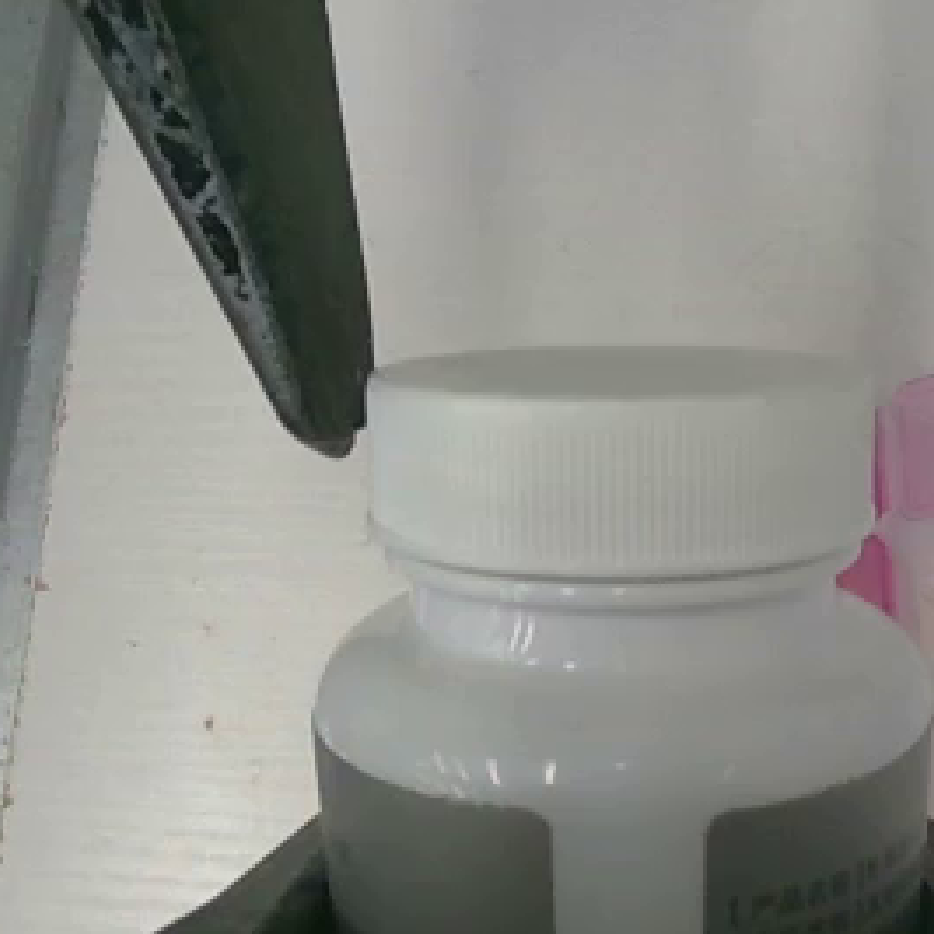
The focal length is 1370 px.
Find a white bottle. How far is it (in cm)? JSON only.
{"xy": [627, 753], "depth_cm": 9.2}
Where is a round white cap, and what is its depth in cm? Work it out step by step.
Position in the image: (526, 463)
Endpoints: (372, 465), (869, 465)
Apparent size = 869 − 372 = 497 px
Actual size ≈ 3.6 cm
Depth = focal length × actual size ÷ apparent size = 1370 × 3.6 ÷ 497 = 9.9 cm
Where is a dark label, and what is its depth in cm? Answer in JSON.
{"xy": [816, 876], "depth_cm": 9.8}
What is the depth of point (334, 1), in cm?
30.7
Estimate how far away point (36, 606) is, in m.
0.28
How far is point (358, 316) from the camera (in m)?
0.12
